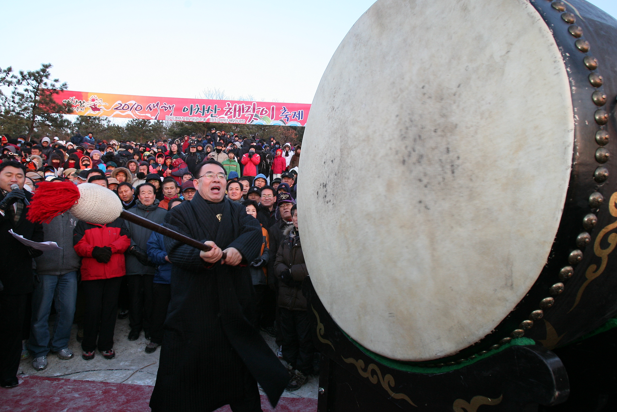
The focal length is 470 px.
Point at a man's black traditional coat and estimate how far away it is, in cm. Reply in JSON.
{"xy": [213, 318], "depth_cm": 259.9}
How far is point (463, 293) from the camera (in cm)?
111.9
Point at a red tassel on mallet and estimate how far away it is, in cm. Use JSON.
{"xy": [52, 200], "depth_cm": 172.2}
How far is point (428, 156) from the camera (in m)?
1.23
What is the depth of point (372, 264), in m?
1.36
